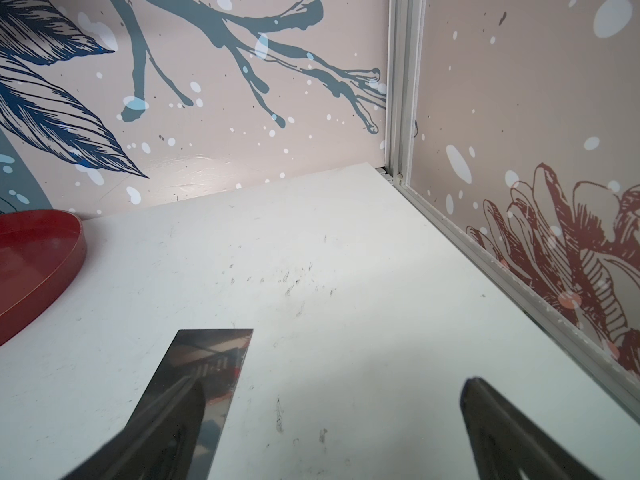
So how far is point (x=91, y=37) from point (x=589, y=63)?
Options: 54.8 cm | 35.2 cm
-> 54.8 cm
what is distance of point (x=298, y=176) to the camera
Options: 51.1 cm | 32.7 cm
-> 51.1 cm
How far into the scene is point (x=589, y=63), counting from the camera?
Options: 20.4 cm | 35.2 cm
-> 20.4 cm
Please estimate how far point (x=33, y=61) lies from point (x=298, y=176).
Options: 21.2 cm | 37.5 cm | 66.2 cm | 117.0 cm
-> 37.5 cm
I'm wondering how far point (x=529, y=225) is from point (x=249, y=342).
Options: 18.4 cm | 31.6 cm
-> 31.6 cm
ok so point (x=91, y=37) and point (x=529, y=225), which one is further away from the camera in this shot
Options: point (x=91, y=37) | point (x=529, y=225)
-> point (x=91, y=37)
